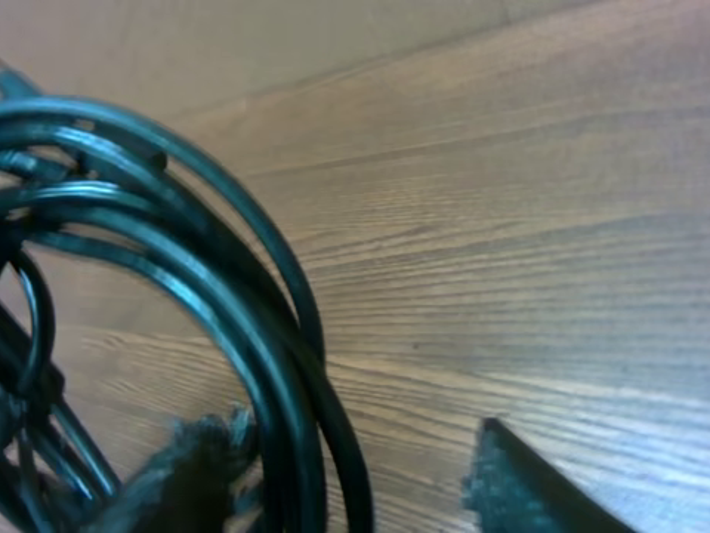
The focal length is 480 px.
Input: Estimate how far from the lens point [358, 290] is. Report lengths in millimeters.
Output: Approximately 398 millimeters
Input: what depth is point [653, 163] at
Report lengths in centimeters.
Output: Approximately 33 centimeters
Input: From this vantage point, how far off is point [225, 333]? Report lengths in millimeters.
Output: Approximately 76 millimeters
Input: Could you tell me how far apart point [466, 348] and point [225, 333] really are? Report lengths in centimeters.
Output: Approximately 27 centimeters
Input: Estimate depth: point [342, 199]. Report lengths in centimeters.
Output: Approximately 47 centimeters
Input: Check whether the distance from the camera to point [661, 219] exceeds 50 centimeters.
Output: No
